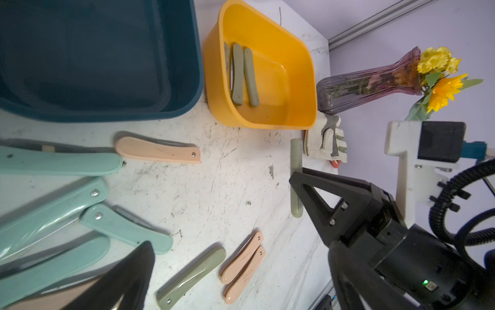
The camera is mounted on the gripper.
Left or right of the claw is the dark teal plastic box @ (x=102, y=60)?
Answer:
Left
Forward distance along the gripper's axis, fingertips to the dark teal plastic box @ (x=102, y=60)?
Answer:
5.6 inches
